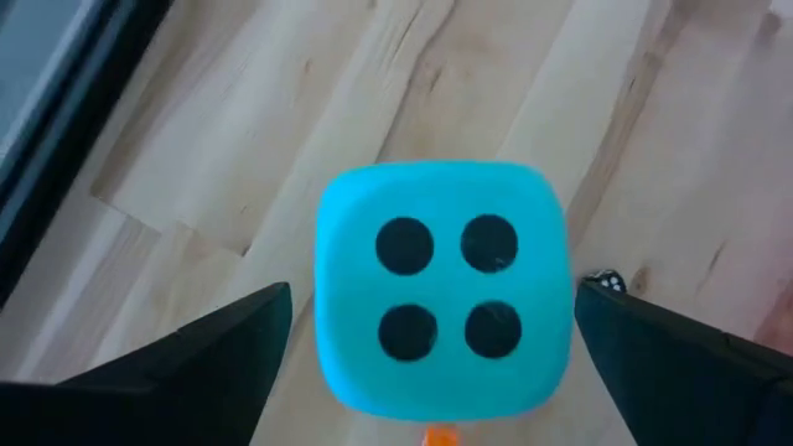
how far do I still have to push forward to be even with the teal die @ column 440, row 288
0.9 centimeters
